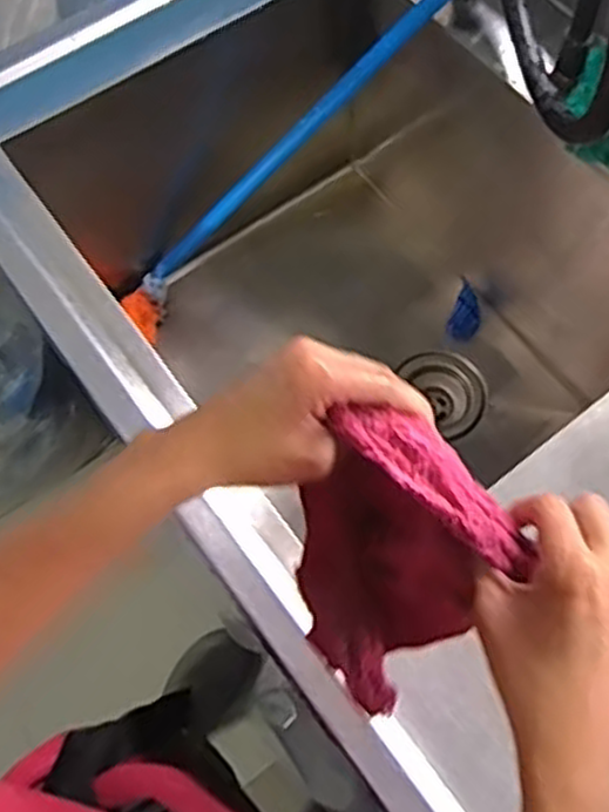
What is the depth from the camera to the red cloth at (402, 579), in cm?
45.3
